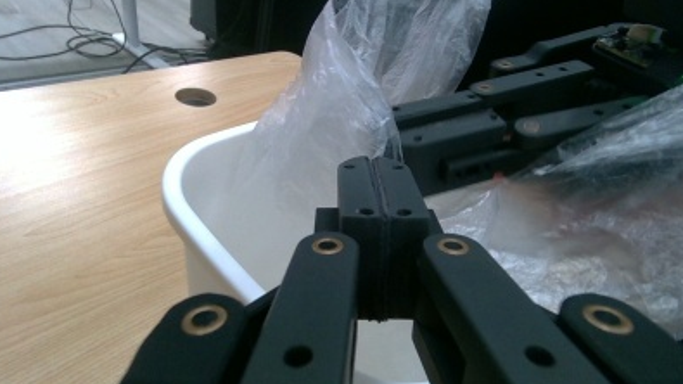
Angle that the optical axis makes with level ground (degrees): 37°
